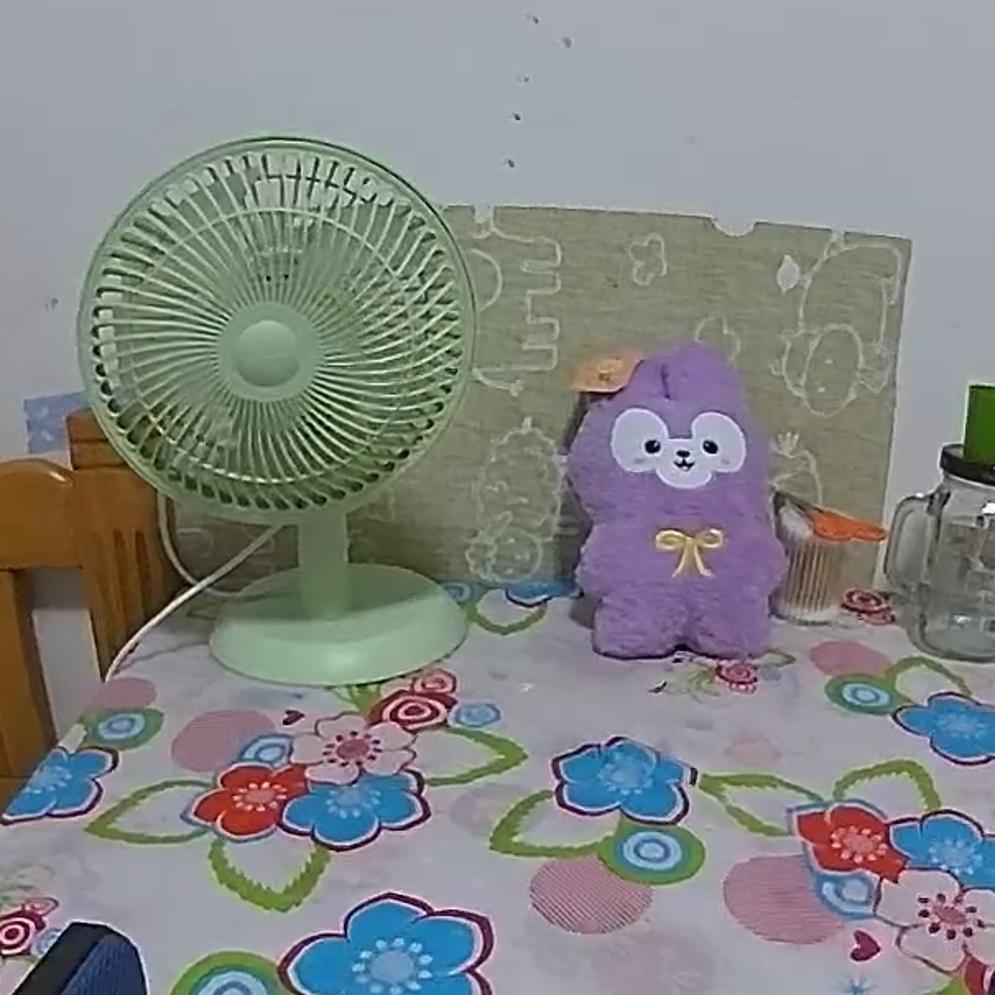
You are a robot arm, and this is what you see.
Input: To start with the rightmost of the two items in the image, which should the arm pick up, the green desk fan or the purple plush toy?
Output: the purple plush toy
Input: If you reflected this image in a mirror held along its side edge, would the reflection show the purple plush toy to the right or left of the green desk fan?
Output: left
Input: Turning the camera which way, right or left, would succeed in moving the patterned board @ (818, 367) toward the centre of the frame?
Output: right
